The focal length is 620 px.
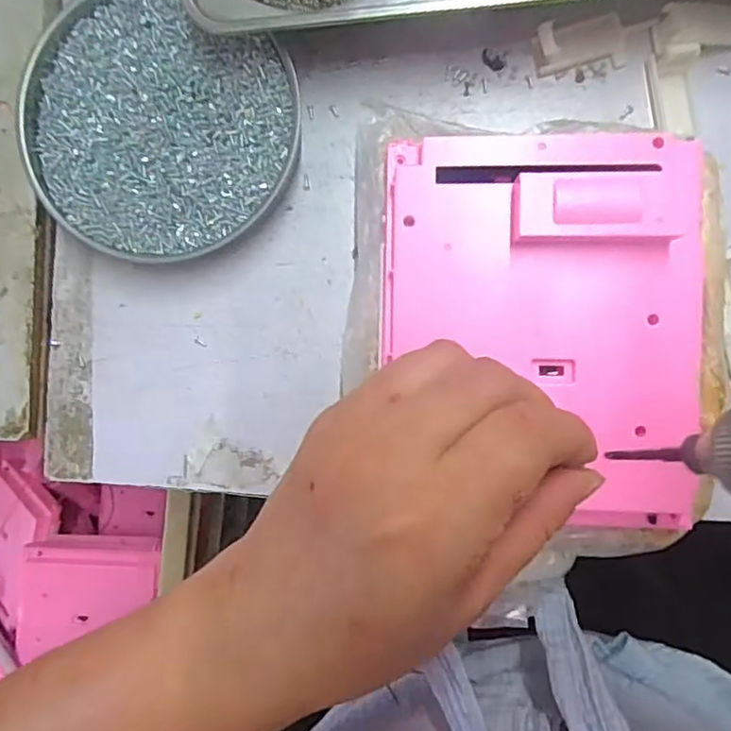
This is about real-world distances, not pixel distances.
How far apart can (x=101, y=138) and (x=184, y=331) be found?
0.103 m

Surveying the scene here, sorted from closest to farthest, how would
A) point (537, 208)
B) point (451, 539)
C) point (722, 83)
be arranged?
point (451, 539) < point (537, 208) < point (722, 83)

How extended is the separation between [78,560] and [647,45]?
0.623 metres

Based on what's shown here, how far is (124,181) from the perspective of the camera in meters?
0.305

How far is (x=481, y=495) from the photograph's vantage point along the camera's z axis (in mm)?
158

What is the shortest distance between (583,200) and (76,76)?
0.822 ft

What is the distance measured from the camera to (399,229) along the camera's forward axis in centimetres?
25.0

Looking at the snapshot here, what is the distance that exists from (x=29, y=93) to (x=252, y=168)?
0.377 feet

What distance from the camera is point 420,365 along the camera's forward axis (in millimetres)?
193

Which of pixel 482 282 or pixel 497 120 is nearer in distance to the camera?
pixel 482 282

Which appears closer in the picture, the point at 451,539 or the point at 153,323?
the point at 451,539

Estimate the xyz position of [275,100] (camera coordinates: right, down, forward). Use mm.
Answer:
(-43, -128, 297)

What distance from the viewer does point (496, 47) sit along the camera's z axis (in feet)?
0.987

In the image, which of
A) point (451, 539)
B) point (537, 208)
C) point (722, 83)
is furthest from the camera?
point (722, 83)

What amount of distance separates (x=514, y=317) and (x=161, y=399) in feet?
0.603

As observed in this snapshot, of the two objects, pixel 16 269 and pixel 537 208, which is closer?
pixel 537 208

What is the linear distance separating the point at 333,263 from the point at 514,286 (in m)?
0.102

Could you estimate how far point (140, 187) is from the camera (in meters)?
0.305

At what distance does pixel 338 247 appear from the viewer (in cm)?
31.2

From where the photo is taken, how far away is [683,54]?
0.920 feet

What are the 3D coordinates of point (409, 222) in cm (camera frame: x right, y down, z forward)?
(1.8, -5.8, 24.9)

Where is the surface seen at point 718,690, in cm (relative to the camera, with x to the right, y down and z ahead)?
(18.4, 17.0, 32.5)

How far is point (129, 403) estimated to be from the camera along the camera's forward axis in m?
0.324
